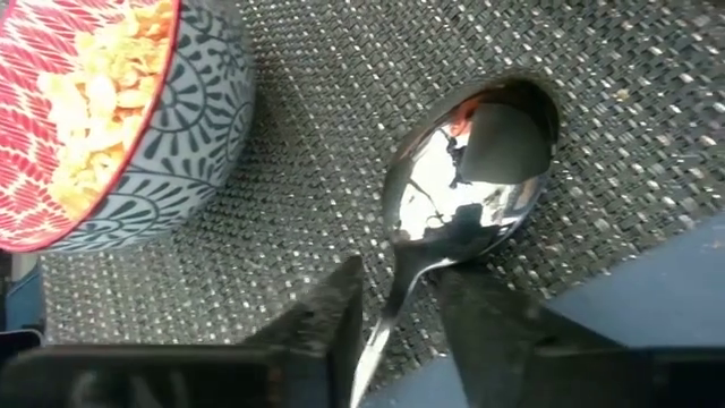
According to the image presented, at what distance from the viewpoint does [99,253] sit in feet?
0.59

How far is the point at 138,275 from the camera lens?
0.16 metres

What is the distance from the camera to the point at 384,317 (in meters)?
0.10

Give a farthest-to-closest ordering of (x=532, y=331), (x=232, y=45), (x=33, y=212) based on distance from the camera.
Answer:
(x=33, y=212), (x=232, y=45), (x=532, y=331)

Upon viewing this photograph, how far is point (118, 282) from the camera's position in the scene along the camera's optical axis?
0.17m

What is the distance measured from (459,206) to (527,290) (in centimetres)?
3.0

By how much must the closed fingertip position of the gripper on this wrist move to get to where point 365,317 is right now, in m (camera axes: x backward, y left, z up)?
(-0.004, 0.010, -0.016)

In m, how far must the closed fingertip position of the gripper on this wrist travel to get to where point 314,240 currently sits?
0.03

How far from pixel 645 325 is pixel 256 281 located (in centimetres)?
11.6

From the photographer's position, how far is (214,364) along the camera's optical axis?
34mm

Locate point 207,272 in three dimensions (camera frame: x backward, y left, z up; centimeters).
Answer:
(-14.5, 6.2, -2.7)

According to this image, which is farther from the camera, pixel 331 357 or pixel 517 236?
pixel 517 236

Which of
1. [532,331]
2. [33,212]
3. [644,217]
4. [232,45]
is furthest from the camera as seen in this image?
[33,212]

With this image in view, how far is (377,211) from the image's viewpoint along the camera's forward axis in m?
0.12

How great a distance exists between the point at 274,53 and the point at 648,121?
0.13m

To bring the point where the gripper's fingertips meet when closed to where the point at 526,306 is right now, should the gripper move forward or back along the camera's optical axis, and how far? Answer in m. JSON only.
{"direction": "back", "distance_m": 0.039}

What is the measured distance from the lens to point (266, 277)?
132mm

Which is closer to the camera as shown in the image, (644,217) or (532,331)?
(532,331)

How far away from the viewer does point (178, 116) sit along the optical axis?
0.09 meters

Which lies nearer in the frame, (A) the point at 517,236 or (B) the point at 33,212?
(A) the point at 517,236

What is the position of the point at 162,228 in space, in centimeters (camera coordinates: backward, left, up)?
(-11.8, 6.5, -0.7)

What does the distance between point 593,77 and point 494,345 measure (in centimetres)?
7.6

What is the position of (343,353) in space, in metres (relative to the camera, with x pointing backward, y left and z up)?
(-0.072, 0.004, -0.029)

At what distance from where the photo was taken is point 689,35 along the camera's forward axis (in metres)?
0.09

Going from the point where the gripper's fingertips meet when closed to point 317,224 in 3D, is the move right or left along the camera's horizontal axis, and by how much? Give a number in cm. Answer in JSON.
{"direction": "left", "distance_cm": 2.6}

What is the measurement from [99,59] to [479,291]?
0.455 feet

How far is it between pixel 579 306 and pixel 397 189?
5.4 cm
